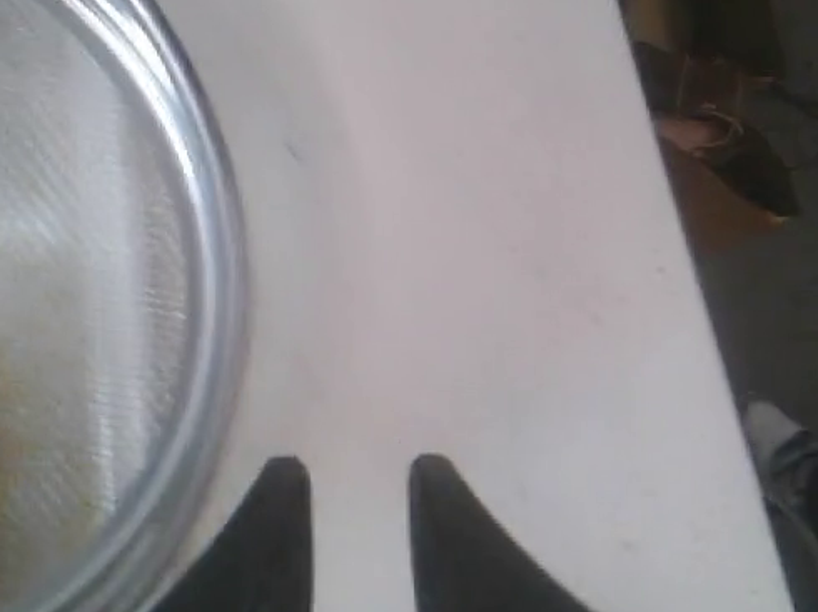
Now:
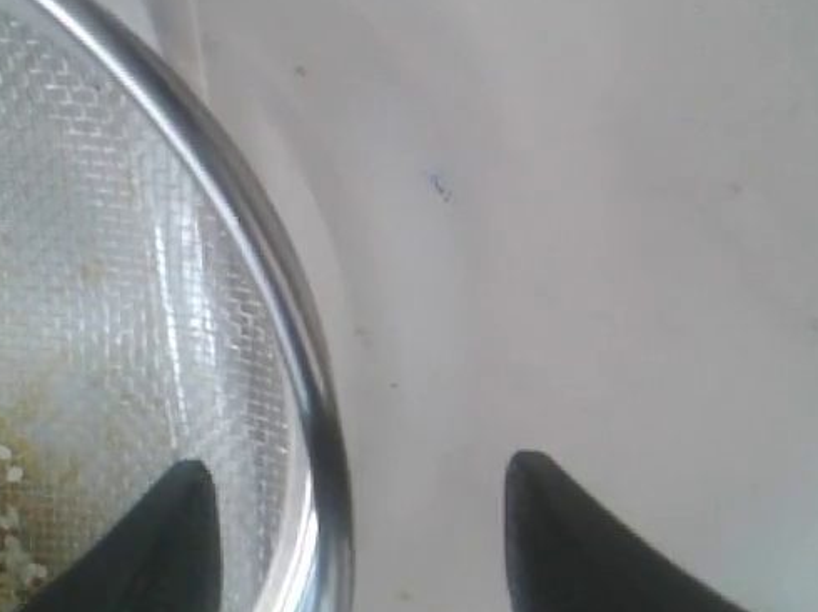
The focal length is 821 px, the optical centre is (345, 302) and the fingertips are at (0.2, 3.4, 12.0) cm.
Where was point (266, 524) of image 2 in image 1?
[163, 402]
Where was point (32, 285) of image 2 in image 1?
out of view
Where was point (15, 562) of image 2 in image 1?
out of view
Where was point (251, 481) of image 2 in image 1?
[150, 359]
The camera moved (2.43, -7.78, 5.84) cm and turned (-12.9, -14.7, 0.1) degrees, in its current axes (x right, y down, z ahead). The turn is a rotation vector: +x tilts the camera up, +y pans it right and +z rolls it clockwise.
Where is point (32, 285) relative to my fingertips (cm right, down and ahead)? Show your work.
Match in image 1: out of view, so can't triangulate
Estimated depth: about 17.0 cm
Right of the camera = (x - centre x) * depth / focal length = (32 - 345) * 17.0 / 821 = -6.5 cm
Down from the camera = (y - centre y) * depth / focal length = (285 - 302) * 17.0 / 821 = -0.4 cm
From the fingertips = (right, down, depth) - fingertips = (-6.5, -0.4, 17.0) - (0.2, 3.4, 12.0) = (-6.7, -3.8, 5.0) cm
Between the fingers? no
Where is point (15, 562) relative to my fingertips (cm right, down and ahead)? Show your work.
Match in image 1: out of view, so can't triangulate
Estimated depth: about 17.6 cm
Right of the camera = (x - centre x) * depth / focal length = (15 - 345) * 17.6 / 821 = -7.1 cm
Down from the camera = (y - centre y) * depth / focal length = (562 - 302) * 17.6 / 821 = 5.6 cm
From the fingertips = (right, down, depth) - fingertips = (-7.1, 5.6, 17.6) - (0.2, 3.4, 12.0) = (-7.3, 2.2, 5.6) cm
Between the fingers? no
